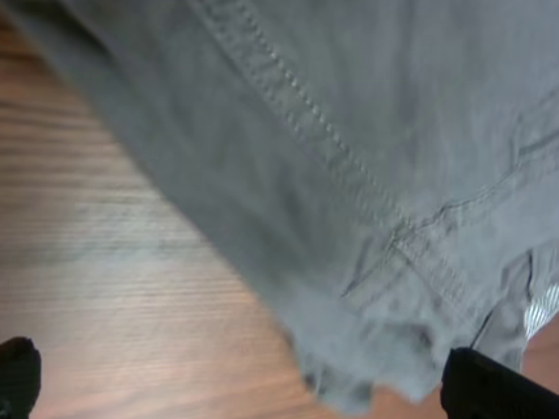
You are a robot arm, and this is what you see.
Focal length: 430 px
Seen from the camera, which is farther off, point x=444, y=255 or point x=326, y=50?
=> point x=444, y=255
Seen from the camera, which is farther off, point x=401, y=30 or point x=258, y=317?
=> point x=258, y=317
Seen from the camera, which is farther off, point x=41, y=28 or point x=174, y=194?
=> point x=174, y=194
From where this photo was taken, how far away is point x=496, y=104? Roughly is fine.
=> approximately 171 mm
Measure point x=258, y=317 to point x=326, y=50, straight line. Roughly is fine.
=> approximately 122 mm
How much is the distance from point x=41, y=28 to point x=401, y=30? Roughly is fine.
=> approximately 112 mm
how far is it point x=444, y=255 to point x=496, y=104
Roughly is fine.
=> approximately 72 mm
